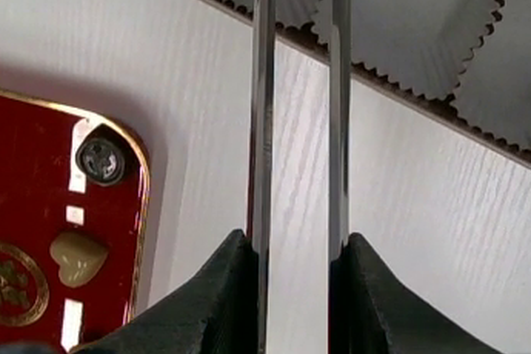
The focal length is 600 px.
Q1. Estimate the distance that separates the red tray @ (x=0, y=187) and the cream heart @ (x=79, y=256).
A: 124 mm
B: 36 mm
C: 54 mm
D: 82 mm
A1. C: 54 mm

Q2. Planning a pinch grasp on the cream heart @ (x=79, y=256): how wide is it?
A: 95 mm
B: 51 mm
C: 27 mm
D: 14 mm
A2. C: 27 mm

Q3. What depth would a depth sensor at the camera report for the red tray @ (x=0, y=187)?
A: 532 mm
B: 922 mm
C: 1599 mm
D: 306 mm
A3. D: 306 mm

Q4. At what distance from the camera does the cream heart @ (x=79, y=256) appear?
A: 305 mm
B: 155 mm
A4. A: 305 mm

